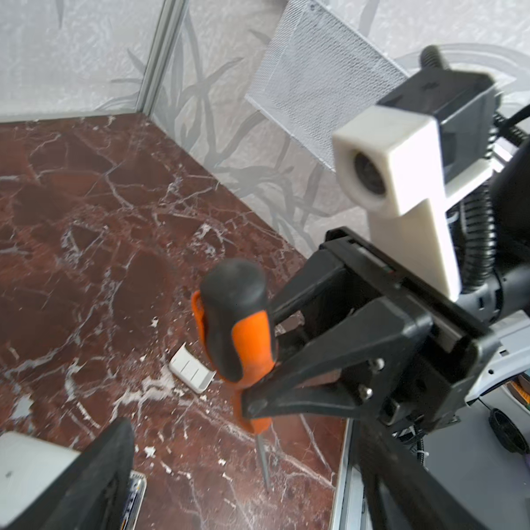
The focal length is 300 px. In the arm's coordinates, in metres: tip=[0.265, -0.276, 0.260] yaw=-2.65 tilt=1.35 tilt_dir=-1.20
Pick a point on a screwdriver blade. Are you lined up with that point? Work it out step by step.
Screwdriver blade: pixel (269, 488)
Where the gripper would land, going straight down: below the picture
Gap right in the picture ≈ 0.170 m
Gap up in the picture ≈ 0.060 m
Picture right, in the arm's axes = (cos(yaw), sin(yaw)) = (cos(-2.65), sin(-2.65)) = (-0.882, -0.472)
Picture up, in the arm's axes = (-sin(yaw), cos(yaw)) = (0.472, -0.882)
Move = gap right × picture right + gap up × picture up = 0.170 × (-0.882, -0.472) + 0.060 × (0.472, -0.882) = (-0.122, -0.133) m
Goal = tip + move = (0.265, -0.276) + (-0.122, -0.133) = (0.143, -0.409) m
Distance to move = √((-0.122)² + (-0.133)²) = 0.180 m
Lined up (within 0.02 m)? 0.180 ≥ 0.02, so no
